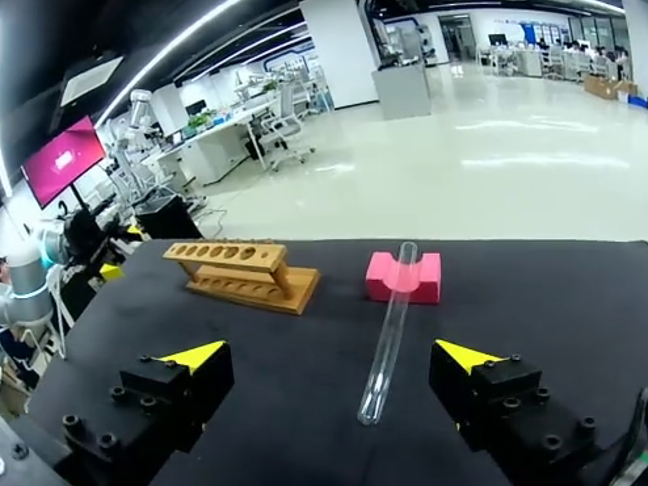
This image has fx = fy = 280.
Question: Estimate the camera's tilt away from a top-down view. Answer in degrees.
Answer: about 55 deg

